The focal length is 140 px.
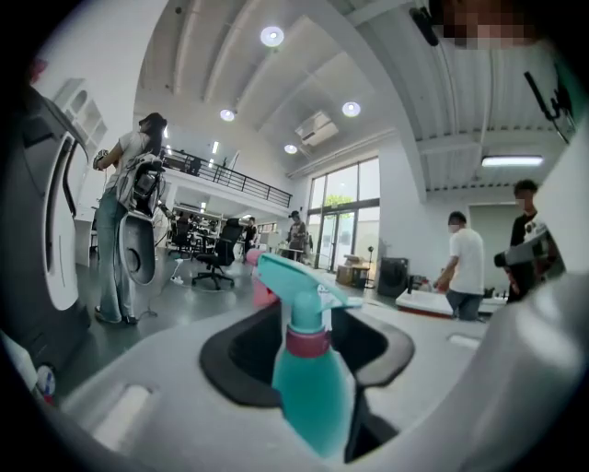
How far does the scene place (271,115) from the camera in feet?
14.257

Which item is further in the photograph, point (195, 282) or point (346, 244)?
point (346, 244)

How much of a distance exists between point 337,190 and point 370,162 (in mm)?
1616

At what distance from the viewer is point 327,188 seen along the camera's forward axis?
5.668 metres

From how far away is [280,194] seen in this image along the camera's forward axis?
6498 millimetres

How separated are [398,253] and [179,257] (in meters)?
5.452

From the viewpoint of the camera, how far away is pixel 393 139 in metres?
3.433

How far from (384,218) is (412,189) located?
1085mm

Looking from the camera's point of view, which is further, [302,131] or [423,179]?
[302,131]

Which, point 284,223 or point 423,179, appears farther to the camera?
point 284,223

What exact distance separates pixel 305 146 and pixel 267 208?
319.9cm

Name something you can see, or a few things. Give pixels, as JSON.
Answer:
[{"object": "pink collar", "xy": [306, 341]}, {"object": "spray bottle", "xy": [308, 395]}]

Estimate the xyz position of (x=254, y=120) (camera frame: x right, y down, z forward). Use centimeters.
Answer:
(-189.2, -478.5, 471.6)

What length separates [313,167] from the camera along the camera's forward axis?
18.729 ft

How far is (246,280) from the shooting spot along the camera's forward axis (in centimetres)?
241.7

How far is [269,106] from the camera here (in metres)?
4.092

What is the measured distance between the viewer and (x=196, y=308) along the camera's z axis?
1.068 m

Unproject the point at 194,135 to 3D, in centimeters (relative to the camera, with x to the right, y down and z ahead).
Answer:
(-446.6, -419.3, 434.0)
